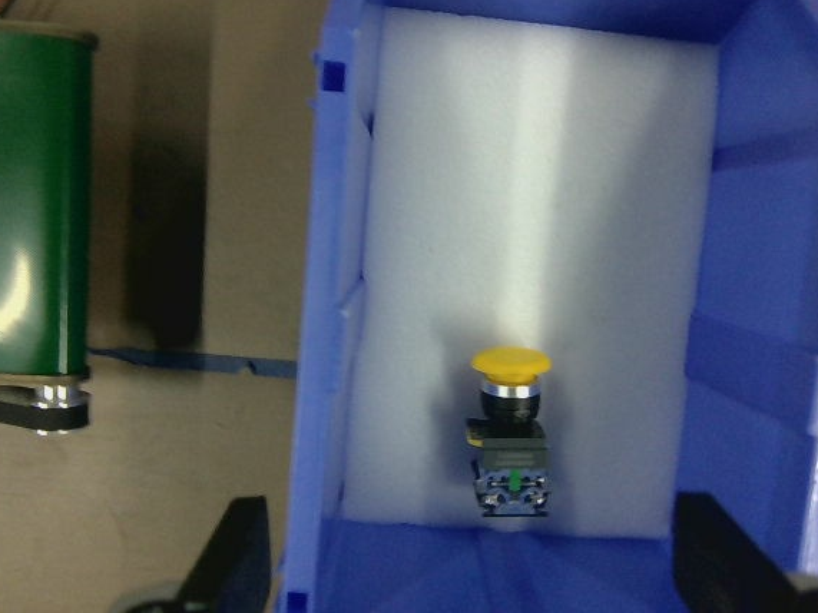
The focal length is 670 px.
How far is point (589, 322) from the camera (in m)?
0.344
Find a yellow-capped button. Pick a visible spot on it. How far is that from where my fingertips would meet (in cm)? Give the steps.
Where the fingertips would meet: at (467, 509), depth ~ 16.0 cm
Yellow-capped button: at (506, 365), depth ~ 31.2 cm
Ahead = object depth - fingertip depth = 31.2 - 16.0 = 15.2 cm
Right of the fingertips ~ 2.9 cm
Down from the fingertips ~ -1.2 cm
Total distance = sqrt(ahead**2 + right**2 + down**2) = sqrt(15.2**2 + 2.9**2 + (-1.2)**2) = 15.5 cm
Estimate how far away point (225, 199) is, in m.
0.369
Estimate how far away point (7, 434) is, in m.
0.378
